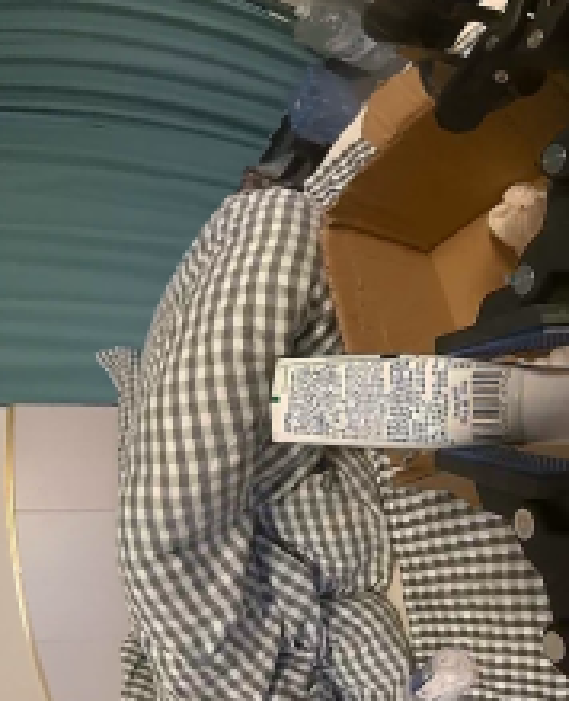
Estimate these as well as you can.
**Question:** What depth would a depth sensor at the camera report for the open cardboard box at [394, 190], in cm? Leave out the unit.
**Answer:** 34.4

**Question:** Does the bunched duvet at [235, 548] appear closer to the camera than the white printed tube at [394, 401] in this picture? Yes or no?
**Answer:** no

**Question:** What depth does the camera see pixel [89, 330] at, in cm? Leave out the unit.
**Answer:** 140.4

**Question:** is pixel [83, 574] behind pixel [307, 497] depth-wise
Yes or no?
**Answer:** yes

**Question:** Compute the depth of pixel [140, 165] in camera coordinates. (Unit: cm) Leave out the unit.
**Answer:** 186.7

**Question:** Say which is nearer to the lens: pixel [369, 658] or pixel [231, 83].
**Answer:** pixel [369, 658]

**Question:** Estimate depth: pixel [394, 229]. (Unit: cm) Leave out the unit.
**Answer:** 39.4

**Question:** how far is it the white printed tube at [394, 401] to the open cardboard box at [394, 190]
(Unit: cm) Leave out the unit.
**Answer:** 28.1

